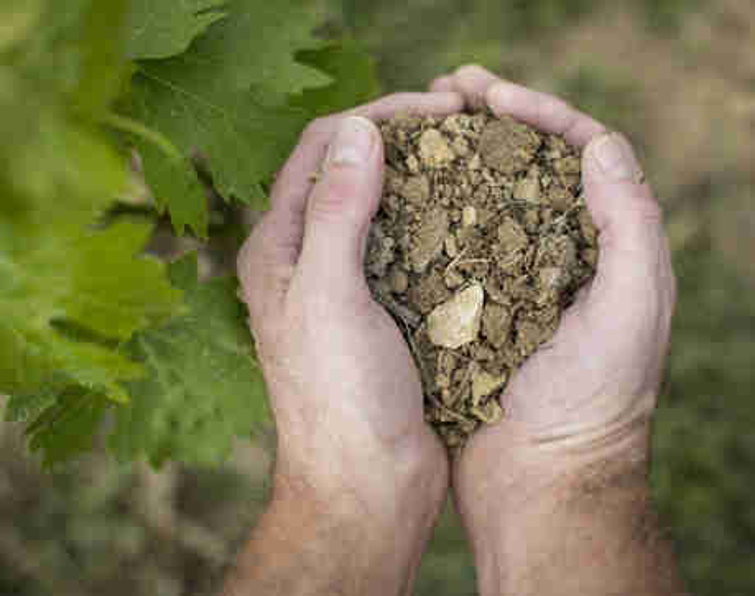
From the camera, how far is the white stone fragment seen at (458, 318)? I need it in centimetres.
39cm or so.
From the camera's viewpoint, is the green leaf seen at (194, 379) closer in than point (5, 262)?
no
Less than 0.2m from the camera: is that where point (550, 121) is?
no
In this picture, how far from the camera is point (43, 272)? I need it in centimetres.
30cm, roughly.
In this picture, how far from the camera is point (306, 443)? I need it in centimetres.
41cm.
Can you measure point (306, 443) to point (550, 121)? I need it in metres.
Just about 0.16m.
